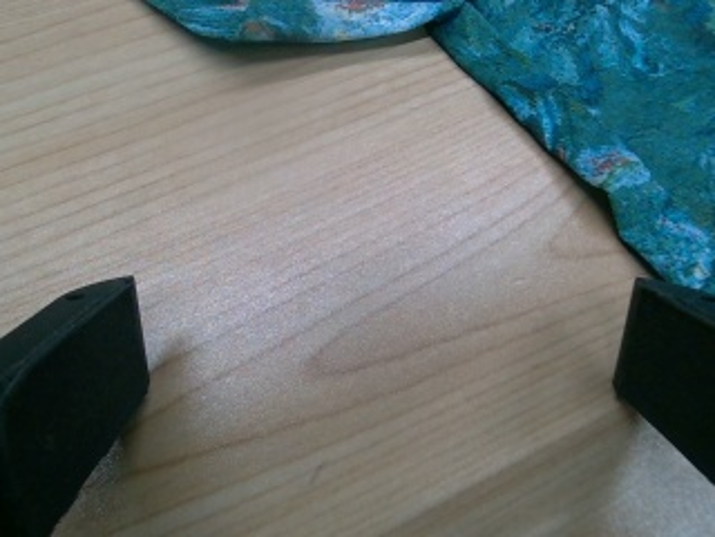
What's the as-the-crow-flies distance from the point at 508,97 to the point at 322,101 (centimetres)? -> 4.8 cm
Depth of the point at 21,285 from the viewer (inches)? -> 4.0 in from the camera.
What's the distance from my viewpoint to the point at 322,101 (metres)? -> Estimated at 0.128 m.
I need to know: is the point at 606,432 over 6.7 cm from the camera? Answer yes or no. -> yes
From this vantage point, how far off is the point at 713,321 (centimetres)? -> Looks like 7.0 cm.
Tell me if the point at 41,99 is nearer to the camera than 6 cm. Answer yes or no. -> no
